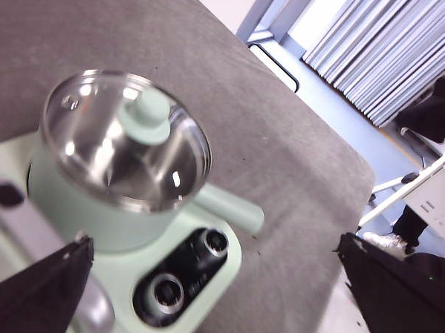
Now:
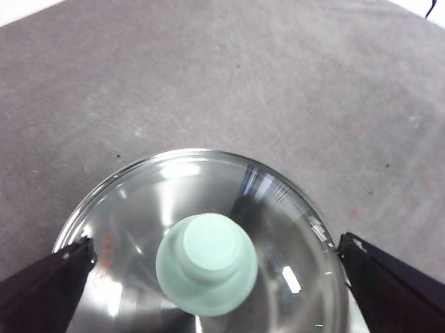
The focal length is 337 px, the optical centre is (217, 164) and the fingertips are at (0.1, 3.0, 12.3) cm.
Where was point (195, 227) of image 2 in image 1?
[148, 93]
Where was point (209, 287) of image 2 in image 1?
[147, 126]
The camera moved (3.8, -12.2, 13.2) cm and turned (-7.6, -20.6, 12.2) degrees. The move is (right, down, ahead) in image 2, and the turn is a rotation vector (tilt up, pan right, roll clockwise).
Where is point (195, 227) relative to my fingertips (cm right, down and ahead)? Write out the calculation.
Same point in image 1: (148, 93)
Lens distortion: small
Corrected for the turn = (148, 93) rotated by (7.6, 20.6, -12.2) degrees = (251, 50)
Disparity in y = 50 - 227 = -177 px
Pixels from centre = 50 - 164 = -114 px
Depth = (focal length * move down - pixels from centre * move ahead) / disparity = (337 * (-12.2) - (-114) * 13.2) / (-177) = (-4111.4 - (-1504.8)) / (-177) = -2606.6 / (-177) = 14.7 cm
Right of the camera = (x - centre x) * depth / focal length = (195 - 217) * 14.7 / 337 = -1.0 cm
Down from the camera = (y - centre y) * depth / focal length = (227 - 164) * 14.7 / 337 = 2.7 cm
Offset = (right, down, depth) - fingertips = (-1.0, 2.7, 14.7) - (0.1, 3.0, 12.3) = (-1.1, -0.3, 2.4) cm
Between the fingers? no
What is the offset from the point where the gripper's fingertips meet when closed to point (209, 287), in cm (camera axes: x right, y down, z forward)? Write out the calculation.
Same point in image 1: (147, 126)
Lens distortion: small
Corrected for the turn = (147, 126) rotated by (7.6, 20.6, -12.2) degrees = (257, 83)
Disparity in y = 83 - 287 = -204 px
Pixels from centre = 83 - 164 = -81 px
Depth = (focal length * move down - pixels from centre * move ahead) / disparity = (337 * (-12.2) - (-81) * 13.2) / (-204) = (-4111.4 - (-1069.2)) / (-204) = -3042.2 / (-204) = 14.9 cm
Right of the camera = (x - centre x) * depth / focal length = (209 - 217) * 14.9 / 337 = -0.4 cm
Down from the camera = (y - centre y) * depth / focal length = (287 - 164) * 14.9 / 337 = 5.4 cm
Offset = (right, down, depth) - fingertips = (-0.4, 5.4, 14.9) - (0.1, 3.0, 12.3) = (-0.5, 2.4, 2.6) cm
Between the fingers? no
